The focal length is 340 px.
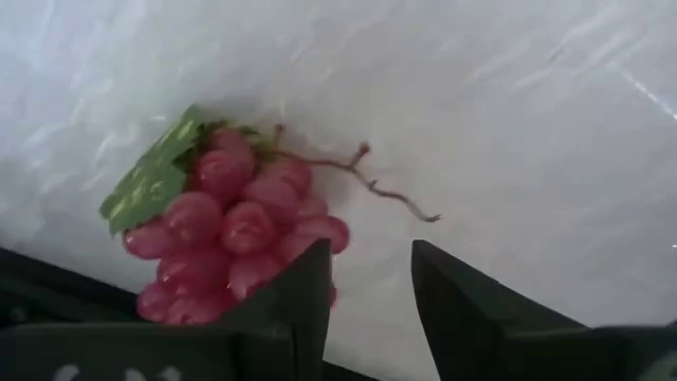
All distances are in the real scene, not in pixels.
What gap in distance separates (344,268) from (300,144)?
0.250 ft

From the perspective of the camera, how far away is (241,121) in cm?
14.4

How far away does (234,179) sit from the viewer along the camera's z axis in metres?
0.132

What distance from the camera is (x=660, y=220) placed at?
0.581ft

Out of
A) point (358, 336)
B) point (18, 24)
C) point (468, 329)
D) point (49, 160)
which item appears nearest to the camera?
point (468, 329)

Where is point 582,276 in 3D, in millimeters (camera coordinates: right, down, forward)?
(140, 48, 198)

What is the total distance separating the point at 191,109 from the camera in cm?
14.1

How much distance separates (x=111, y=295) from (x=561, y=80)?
247mm

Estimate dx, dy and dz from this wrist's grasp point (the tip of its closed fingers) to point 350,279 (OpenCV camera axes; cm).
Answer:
(-0.5, 3.0, 8.5)

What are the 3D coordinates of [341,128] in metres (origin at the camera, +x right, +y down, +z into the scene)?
(0.000, -0.028, 0.147)

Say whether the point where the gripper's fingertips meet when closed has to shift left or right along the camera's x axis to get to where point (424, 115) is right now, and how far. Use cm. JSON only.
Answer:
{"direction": "right", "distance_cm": 2.5}

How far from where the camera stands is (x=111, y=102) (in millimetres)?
139

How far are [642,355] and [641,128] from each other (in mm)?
159

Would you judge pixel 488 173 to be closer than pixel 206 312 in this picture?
No

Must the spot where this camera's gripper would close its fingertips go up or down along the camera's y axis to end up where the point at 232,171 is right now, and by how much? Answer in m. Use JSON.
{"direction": "up", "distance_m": 0.027}

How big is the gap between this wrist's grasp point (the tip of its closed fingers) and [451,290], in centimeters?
3.7

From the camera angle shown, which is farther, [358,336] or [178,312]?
[358,336]

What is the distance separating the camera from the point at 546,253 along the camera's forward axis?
187 mm

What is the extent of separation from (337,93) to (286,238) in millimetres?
62

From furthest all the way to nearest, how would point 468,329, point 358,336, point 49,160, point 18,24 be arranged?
point 358,336, point 49,160, point 18,24, point 468,329

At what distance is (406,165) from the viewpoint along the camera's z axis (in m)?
0.157

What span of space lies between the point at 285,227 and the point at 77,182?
0.342ft

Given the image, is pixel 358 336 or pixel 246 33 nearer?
pixel 246 33

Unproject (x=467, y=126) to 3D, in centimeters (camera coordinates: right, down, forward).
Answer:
(5.4, -2.9, 14.7)

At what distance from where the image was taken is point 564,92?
141 mm

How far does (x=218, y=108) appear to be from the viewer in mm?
141
